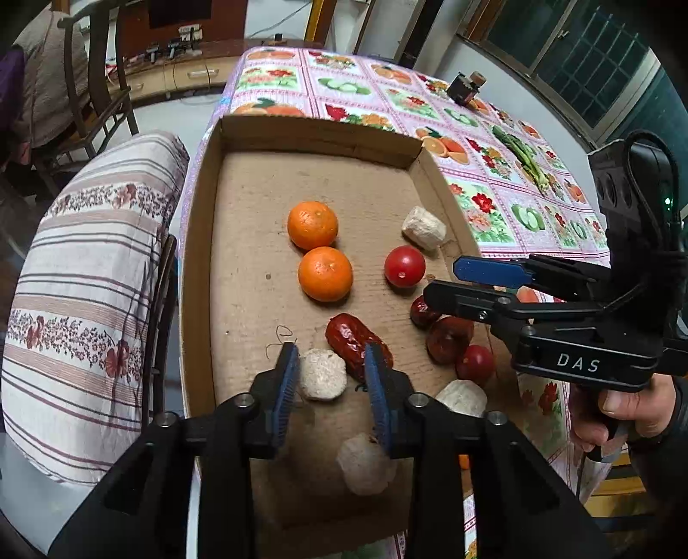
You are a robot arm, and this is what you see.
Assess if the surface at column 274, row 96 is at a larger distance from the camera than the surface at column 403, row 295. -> Yes
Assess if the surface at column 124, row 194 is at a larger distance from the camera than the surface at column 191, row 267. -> Yes
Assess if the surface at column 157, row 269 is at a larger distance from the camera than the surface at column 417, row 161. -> Yes
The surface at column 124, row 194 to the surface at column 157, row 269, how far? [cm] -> Approximately 17.0 centimeters
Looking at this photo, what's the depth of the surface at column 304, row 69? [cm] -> Approximately 33.3 centimeters
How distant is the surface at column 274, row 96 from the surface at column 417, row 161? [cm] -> Approximately 19.7 centimeters
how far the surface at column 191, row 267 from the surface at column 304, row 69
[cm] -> Approximately 40.0 centimeters
